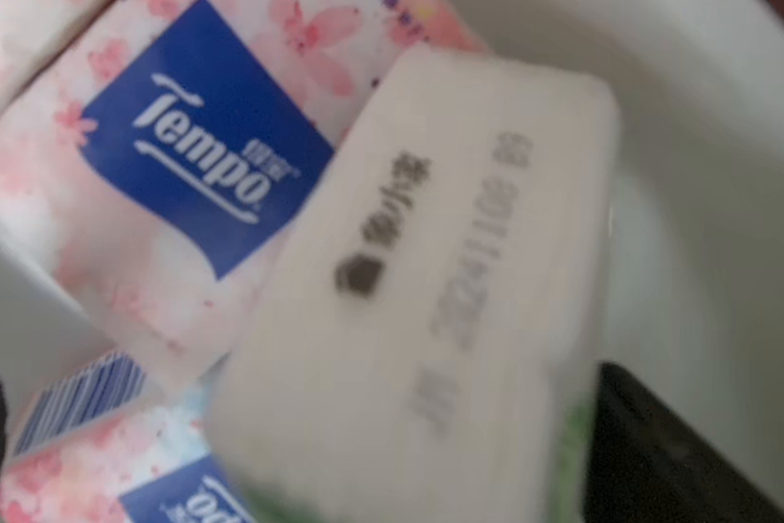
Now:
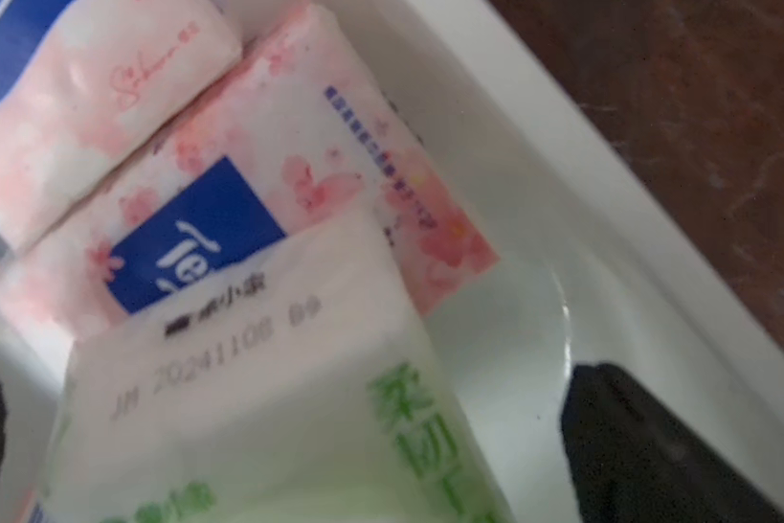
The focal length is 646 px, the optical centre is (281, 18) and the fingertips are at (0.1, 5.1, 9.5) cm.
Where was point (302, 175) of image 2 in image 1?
[291, 13]
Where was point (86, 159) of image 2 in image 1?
[45, 7]
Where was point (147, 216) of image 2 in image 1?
[119, 69]
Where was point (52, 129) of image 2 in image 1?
out of view
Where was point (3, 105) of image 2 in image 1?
out of view
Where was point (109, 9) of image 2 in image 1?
out of view
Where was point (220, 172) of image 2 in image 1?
[197, 15]
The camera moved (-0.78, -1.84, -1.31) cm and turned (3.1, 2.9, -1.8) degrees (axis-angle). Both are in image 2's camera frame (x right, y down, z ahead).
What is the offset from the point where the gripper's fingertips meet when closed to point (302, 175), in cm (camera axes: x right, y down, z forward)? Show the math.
In image 1: (291, 13)
Lens distortion: small, but non-square pixels can throw off triangulation
Depth ≈ 10.5 cm
Right of the camera ≈ 0.4 cm
Down from the camera ≈ 2.4 cm
Offset = (right, down, depth) − fingertips = (0.4, 2.4, 10.5) − (0.1, 5.1, 9.5) = (0.3, -2.7, 1.0) cm
Between the fingers? no
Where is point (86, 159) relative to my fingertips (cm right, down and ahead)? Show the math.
In image 1: (45, 7)
Lens distortion: small, but non-square pixels can throw off triangulation
Depth ≈ 10.5 cm
Right of the camera ≈ -3.2 cm
Down from the camera ≈ 2.1 cm
Offset = (right, down, depth) − fingertips = (-3.2, 2.1, 10.5) − (0.1, 5.1, 9.5) = (-3.3, -3.0, 1.0) cm
Between the fingers? no
